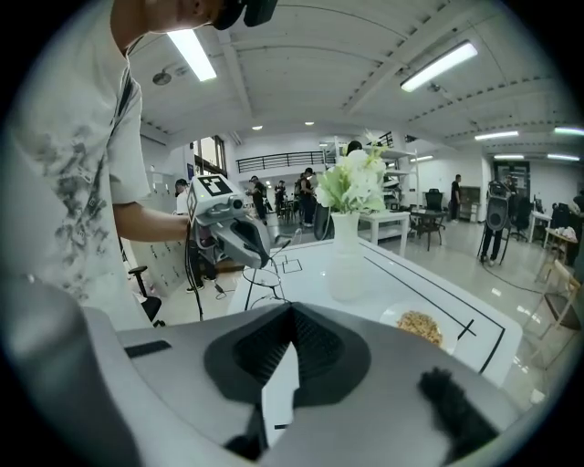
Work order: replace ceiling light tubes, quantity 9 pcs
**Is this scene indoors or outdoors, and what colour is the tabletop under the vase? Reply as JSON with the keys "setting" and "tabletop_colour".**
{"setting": "indoors", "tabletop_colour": "white"}

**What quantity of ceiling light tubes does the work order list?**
9 pcs

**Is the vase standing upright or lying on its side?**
The vase is standing upright.

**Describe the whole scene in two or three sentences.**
A fisheye view shows a large, bright room with ceiling lights, and a person in a patterned light shirt standing close by on the left next to a handheld gripper device. On the table ahead are pale flowers in a vase and a plate of small brownish pieces. Several other people, along with chairs and tables, are visible further back.

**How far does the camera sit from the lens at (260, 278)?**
47.2 centimeters.

